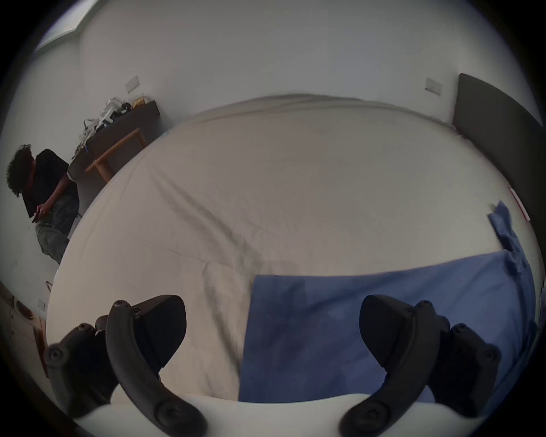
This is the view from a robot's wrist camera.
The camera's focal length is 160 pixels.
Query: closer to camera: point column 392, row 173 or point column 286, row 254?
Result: point column 286, row 254
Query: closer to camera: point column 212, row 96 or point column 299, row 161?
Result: point column 299, row 161
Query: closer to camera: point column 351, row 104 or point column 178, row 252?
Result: point column 178, row 252
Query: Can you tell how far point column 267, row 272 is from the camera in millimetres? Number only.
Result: 150
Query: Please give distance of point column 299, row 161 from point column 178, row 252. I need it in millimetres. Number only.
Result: 238
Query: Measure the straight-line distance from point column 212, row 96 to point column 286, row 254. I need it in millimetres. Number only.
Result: 1135
